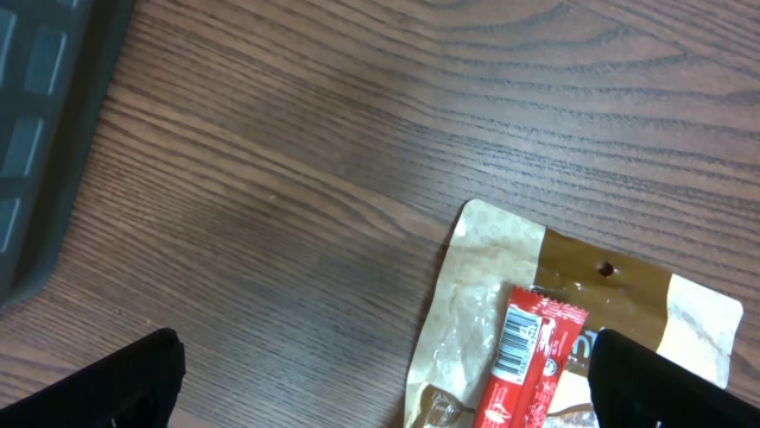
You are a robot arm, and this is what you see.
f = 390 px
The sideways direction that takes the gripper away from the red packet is left.
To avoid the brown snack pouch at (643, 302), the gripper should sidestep left.
